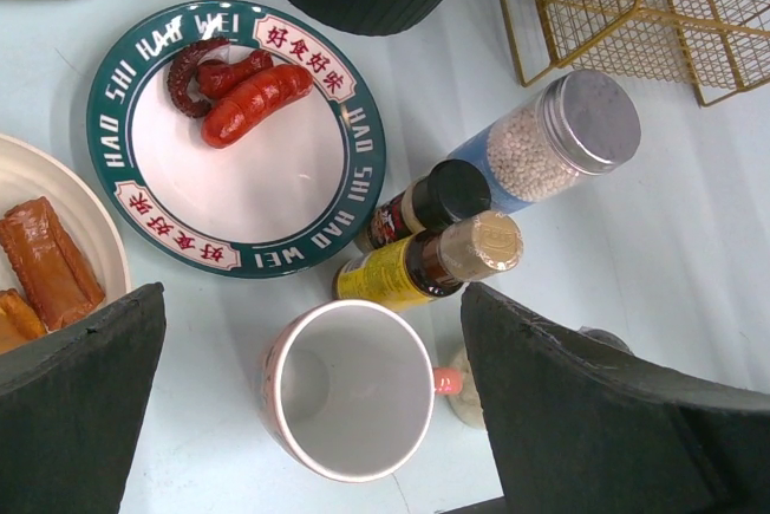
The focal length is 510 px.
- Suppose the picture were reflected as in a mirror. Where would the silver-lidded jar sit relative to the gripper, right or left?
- Left
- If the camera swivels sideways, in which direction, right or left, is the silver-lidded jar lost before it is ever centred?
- Left
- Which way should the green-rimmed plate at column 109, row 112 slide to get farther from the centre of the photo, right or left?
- Left
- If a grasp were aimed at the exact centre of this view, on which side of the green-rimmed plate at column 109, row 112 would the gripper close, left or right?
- Right
